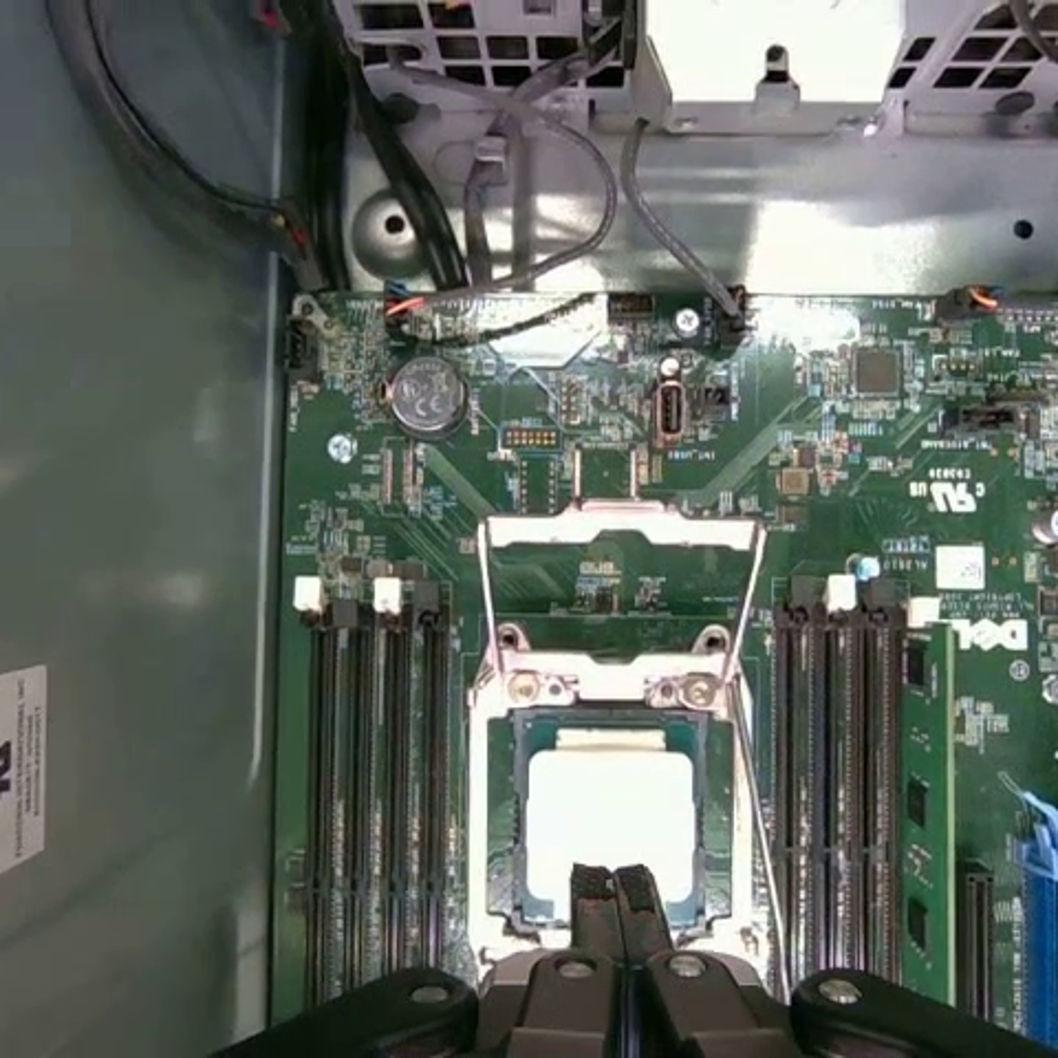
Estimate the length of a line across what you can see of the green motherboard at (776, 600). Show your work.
Actual span ≈ 18.4 cm
Endpoints: (770, 979), (781, 297)
Span in pixels = √((781 - 770)² + (979 - 297)²) = 682 px
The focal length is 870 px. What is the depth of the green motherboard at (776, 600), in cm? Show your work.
Depth = focal length × actual span / span in pixels = 870 × 18.4 / 682 = 23.5 cm
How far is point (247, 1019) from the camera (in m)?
0.229
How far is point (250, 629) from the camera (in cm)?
22.7
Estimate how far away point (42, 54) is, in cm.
13.6
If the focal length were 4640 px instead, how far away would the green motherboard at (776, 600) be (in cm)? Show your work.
Depth = focal length × actual span / span in pixels = 4640 × 18.4 / 682 = 125.2 cm
